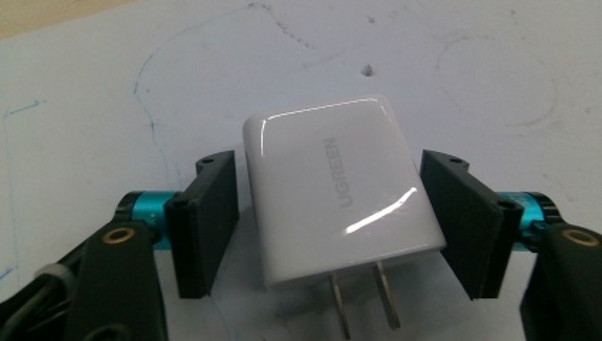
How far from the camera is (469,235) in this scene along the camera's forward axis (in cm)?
7.2

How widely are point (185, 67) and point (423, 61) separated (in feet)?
0.347

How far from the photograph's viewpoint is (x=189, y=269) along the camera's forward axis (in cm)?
7.1

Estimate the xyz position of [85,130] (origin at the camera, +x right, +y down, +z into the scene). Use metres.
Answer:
(-0.085, -0.016, 0.121)

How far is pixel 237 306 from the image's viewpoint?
0.305 ft

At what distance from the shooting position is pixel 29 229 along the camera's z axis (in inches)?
4.06

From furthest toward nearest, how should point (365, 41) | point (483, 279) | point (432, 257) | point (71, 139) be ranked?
point (365, 41) > point (71, 139) > point (432, 257) > point (483, 279)

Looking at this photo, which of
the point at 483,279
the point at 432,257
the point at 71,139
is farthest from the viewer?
the point at 71,139

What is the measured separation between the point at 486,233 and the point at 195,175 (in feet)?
0.301

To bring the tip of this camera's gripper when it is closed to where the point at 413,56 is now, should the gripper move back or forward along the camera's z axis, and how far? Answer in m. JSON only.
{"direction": "forward", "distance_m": 0.025}

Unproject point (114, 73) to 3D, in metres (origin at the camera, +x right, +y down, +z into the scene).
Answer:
(-0.082, -0.043, 0.134)

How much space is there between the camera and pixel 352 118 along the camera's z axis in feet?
0.285

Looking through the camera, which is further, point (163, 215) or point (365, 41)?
point (365, 41)

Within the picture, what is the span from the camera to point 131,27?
0.147m

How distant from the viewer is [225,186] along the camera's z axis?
0.086 m

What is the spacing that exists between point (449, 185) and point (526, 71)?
9.3 cm

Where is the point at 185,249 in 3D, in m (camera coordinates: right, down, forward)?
(-0.026, 0.018, 0.069)

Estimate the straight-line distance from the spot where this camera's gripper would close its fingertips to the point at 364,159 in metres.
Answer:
0.034

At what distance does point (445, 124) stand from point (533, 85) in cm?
4.6

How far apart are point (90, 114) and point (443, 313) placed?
148mm

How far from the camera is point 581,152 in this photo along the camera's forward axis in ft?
0.379

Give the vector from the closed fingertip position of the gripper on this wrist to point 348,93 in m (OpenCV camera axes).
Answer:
(0.010, -0.040, 0.015)

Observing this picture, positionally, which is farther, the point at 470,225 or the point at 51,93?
the point at 51,93

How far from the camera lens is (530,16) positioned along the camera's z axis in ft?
0.490

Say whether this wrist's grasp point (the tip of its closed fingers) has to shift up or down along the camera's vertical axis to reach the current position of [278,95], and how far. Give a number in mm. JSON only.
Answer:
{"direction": "up", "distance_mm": 39}

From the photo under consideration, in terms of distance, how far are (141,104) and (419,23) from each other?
0.132 metres

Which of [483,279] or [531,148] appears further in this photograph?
[531,148]
